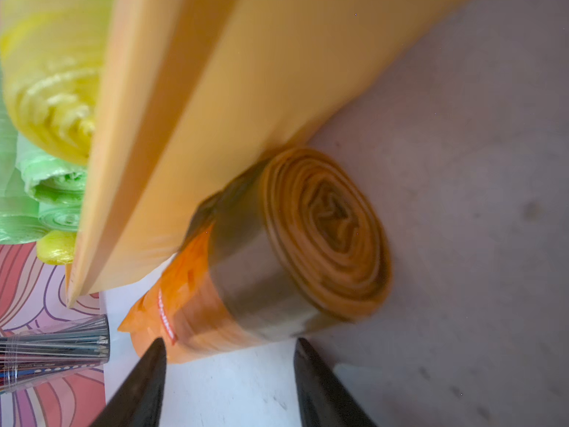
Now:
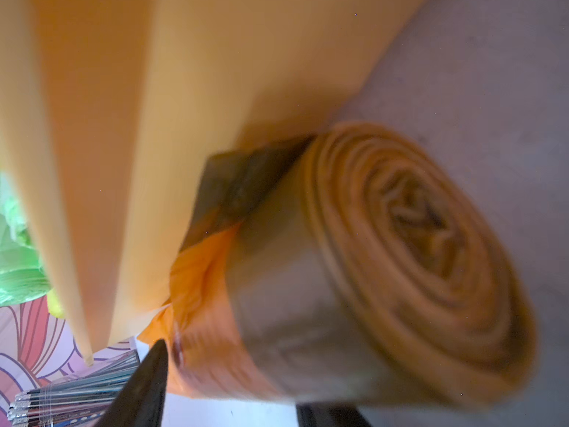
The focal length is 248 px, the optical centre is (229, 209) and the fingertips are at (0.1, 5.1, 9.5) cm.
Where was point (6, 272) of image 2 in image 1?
[8, 216]
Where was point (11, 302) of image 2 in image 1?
[6, 242]
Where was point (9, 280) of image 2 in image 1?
[10, 223]
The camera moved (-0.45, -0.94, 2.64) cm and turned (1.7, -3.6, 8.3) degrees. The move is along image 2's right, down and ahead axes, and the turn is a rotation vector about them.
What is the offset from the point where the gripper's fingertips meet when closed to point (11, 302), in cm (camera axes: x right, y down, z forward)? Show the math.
Same point in image 1: (6, 242)
Lens distortion: small, but non-square pixels can throw off triangulation
Depth ≈ 15.7 cm
Right of the camera ≈ -13.8 cm
Down from the camera ≈ 5.5 cm
From the fingertips = (right, down, depth) - fingertips = (-13.8, 5.5, 15.7) - (0.1, 5.1, 9.5) = (-13.9, 0.4, 6.2) cm
Between the fingers? no
